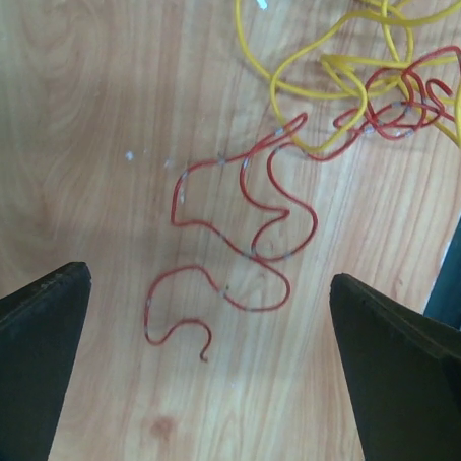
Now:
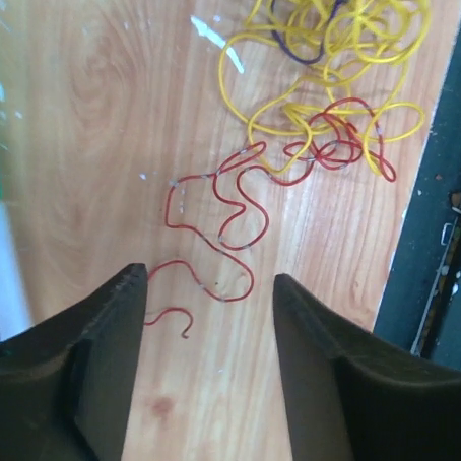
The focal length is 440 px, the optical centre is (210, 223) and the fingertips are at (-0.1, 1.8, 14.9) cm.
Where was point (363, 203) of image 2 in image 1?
[415, 183]
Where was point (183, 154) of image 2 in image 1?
[183, 125]
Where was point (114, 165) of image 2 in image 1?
[89, 141]
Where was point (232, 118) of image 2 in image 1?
[249, 74]
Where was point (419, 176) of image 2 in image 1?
out of view
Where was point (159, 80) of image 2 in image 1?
[148, 21]
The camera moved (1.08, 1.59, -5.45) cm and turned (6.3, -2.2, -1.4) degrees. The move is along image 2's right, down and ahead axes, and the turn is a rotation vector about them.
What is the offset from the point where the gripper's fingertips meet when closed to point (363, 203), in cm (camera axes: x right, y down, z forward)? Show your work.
In image 1: (415, 183)
Lens distortion: small
With the camera's turn undone = (415, 183) rotated by (-6.3, 2.2, 1.4) degrees = (436, 236)
Shift in x = 436 − 363 = 73 px
Pixels from centre = 436 − 210 = 226 px
Depth = (focal length × move right − pixels from centre × move ahead) ÷ shift = (440 × 1.08 − 226 × (-5.45)) ÷ 73 = (475.2 − (-1231.7)) ÷ 73 = 1706.9 ÷ 73 = 23.4 cm
Right of the camera = (x − centre x) × depth ÷ focal length = (363 − 210) × 23.4 ÷ 440 = 8.1 cm
Down from the camera = (y − centre y) × depth ÷ focal length = (203 − 223) × 23.4 ÷ 440 = -1.1 cm
Offset = (right, down, depth) − fingertips = (8.1, -1.1, 23.4) − (-0.1, 1.8, 14.9) = (8.2, -2.9, 8.5) cm
Between the fingers? no
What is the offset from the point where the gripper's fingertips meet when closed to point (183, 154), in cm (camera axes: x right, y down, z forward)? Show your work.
In image 1: (183, 125)
Lens distortion: small
With the camera's turn undone = (183, 125) rotated by (-6.3, 2.2, 1.4) degrees = (202, 174)
Shift in y = 174 − 154 = 20 px
Pixels from centre = 174 − 223 = -49 px
Depth = (focal length × move down − pixels from centre × move ahead) ÷ shift = (440 × 1.59 − (-49) × (-5.45)) ÷ 20 = (699.6 − 267.05) ÷ 20 = 432.55 ÷ 20 = 21.6 cm
Right of the camera = (x − centre x) × depth ÷ focal length = (183 − 210) × 21.6 ÷ 440 = -1.3 cm
Down from the camera = (y − centre y) × depth ÷ focal length = (154 − 223) × 21.6 ÷ 440 = -3.4 cm
Offset = (right, down, depth) − fingertips = (-1.3, -3.4, 21.6) − (-0.1, 1.8, 14.9) = (-1.2, -5.2, 6.7) cm
Between the fingers? no
